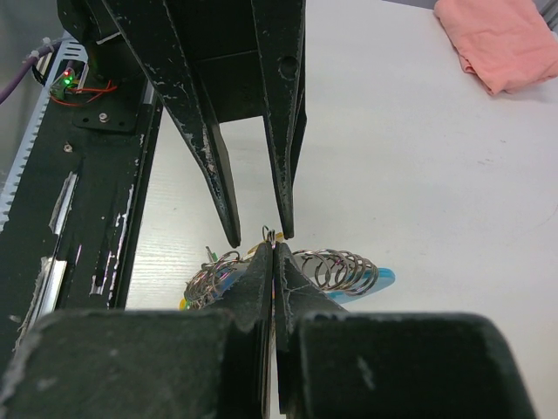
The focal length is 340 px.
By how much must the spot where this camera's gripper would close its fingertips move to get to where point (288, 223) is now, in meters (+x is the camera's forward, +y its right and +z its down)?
(0.015, 0.006, -0.010)

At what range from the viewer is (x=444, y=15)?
0.59 m

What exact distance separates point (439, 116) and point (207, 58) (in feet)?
1.50

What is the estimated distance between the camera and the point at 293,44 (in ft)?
0.43

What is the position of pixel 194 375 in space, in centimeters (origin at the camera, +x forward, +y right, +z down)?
(3.1, -0.8, 1.5)

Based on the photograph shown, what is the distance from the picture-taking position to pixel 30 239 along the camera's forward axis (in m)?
0.33

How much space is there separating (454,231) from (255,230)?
0.823 feet

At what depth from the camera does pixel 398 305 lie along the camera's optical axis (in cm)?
37.2

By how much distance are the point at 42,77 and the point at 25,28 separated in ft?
0.27

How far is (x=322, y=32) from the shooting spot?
53.8cm

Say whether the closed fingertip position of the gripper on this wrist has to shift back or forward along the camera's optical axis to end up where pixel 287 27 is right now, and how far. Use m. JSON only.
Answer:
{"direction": "back", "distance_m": 0.022}

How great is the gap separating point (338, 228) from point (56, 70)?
1.326 feet

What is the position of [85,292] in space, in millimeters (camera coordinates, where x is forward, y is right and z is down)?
(323, -185, 79)

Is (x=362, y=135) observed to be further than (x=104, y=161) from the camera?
Yes

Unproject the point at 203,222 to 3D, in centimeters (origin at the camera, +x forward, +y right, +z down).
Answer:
(37.5, -8.3, 1.3)

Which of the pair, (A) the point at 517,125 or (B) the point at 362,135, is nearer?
(B) the point at 362,135

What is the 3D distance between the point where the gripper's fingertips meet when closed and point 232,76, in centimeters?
8.1

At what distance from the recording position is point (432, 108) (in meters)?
0.51

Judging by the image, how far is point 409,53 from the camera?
1.815 feet

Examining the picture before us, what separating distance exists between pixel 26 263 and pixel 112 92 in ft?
0.72

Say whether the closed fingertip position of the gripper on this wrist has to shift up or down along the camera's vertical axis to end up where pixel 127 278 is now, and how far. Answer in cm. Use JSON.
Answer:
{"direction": "down", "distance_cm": 5.1}

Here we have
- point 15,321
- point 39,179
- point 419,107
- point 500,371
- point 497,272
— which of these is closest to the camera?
point 500,371

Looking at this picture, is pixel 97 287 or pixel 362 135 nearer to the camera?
pixel 97 287

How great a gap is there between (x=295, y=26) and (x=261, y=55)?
0.054 ft

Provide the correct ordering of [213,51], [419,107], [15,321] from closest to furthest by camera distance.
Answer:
[213,51] → [15,321] → [419,107]

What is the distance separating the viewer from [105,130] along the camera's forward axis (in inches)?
15.43

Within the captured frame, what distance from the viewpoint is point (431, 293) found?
384mm
